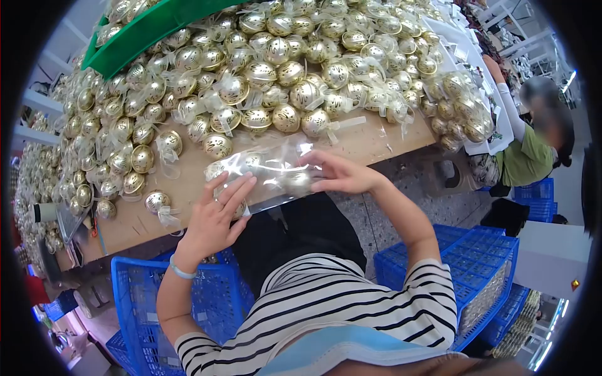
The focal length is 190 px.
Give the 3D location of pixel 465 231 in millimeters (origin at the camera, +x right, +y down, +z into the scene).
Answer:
(1086, 284, 925)

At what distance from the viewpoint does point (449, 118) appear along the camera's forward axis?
34.2 cm

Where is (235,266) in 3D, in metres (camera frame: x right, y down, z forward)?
(-0.258, 0.291, 0.650)

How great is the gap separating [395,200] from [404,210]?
31 millimetres

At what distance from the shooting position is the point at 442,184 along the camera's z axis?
118.3 centimetres

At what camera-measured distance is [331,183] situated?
1.080 feet

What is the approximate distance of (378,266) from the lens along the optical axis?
1154 mm

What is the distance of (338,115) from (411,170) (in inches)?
45.71

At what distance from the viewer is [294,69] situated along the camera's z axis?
302 millimetres

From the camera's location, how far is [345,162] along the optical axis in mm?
334

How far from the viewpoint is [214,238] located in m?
0.28

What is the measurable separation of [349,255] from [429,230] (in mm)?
227

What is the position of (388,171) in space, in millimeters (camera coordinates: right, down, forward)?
(589, -124, 1247)

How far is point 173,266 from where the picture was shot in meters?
0.26

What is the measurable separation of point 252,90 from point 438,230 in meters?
1.40

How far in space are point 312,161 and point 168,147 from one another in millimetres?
281

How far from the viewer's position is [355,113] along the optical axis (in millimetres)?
396

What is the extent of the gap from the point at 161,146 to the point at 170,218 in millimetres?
143
